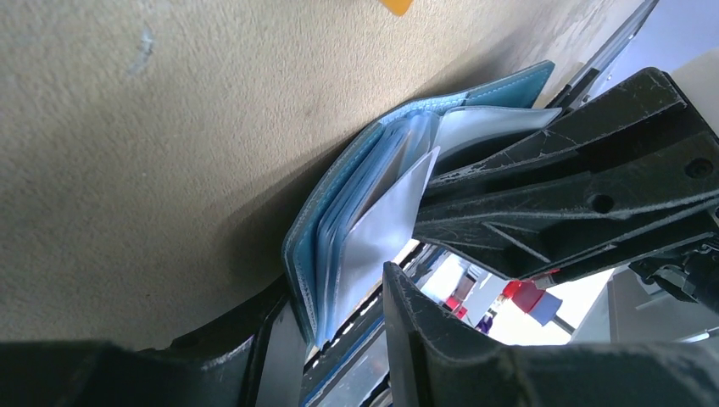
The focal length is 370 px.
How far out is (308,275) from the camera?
11.8cm

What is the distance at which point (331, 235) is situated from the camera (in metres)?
0.114

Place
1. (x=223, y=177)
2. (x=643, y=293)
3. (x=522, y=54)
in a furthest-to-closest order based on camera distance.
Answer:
(x=643, y=293)
(x=522, y=54)
(x=223, y=177)

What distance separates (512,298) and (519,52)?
2.745 metres

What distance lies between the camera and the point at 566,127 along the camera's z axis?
157 millimetres

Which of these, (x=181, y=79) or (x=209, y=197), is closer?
(x=181, y=79)

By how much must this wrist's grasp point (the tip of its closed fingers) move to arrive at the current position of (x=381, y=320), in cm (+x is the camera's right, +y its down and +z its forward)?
(2.3, 8.1, 18.6)

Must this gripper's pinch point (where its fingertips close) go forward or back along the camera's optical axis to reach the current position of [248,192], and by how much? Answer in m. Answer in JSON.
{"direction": "back", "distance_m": 0.052}

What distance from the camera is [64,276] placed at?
2.72 inches

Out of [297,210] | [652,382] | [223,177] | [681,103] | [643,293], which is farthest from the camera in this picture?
[643,293]

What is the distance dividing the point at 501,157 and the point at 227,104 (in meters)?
0.121

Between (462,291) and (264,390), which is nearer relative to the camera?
(264,390)

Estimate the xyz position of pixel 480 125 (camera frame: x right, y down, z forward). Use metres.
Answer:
(0.050, -0.035, 0.158)

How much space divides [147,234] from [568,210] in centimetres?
14.3

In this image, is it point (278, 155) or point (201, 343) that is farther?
point (278, 155)

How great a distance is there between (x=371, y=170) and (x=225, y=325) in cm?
6.5

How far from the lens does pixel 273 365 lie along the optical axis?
0.267 feet

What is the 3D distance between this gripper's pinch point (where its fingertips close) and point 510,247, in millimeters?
89

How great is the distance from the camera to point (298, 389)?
113 mm

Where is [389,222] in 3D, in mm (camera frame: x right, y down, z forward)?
(9, 6, 137)

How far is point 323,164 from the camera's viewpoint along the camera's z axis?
11.6 cm

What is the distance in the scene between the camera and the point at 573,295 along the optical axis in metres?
2.736

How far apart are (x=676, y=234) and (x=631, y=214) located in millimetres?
25

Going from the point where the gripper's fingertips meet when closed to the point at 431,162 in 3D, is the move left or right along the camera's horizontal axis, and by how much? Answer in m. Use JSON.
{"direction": "right", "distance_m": 0.034}

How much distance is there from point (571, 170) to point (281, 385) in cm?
14.8

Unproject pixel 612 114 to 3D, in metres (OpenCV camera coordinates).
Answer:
(0.104, -0.039, 0.151)

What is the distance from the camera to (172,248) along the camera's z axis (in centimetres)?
8.7
